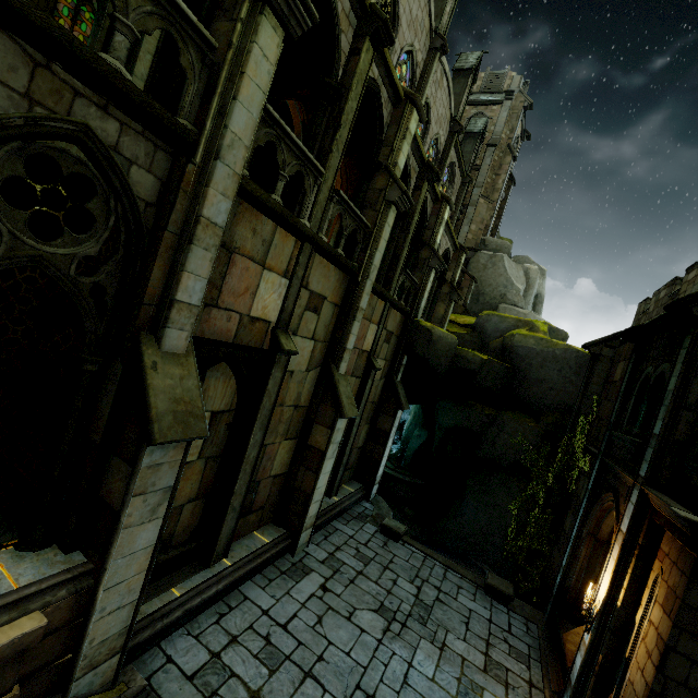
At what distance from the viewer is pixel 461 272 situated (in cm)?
2783

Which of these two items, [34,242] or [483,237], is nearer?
[34,242]

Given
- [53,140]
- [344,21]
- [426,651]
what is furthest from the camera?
[426,651]

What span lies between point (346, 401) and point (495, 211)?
27986mm

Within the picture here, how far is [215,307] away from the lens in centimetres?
659

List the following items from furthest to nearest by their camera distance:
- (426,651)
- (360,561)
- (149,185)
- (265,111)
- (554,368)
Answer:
(554,368)
(360,561)
(426,651)
(265,111)
(149,185)

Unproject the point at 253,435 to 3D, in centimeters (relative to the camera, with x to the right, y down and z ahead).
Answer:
(-225, 204, 823)

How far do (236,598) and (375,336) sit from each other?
9121 mm

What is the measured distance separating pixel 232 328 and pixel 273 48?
4763mm

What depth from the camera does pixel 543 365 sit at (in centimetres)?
1842

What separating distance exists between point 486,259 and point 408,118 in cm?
2004

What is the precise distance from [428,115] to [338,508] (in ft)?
67.9

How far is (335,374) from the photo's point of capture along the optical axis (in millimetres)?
10461

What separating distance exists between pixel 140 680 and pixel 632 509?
10.0m

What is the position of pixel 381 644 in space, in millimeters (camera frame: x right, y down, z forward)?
(764, 7007, 8289)

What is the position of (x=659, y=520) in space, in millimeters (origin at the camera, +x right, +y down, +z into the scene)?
(6057, 3353, 6812)

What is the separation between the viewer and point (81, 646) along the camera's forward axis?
194 inches

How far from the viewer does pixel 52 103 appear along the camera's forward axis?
3869mm

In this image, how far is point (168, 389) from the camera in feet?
17.0

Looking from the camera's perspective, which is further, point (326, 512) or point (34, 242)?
point (326, 512)

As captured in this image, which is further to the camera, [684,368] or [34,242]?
[684,368]

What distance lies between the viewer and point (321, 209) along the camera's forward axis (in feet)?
27.8

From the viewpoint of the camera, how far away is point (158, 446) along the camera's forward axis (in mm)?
5125
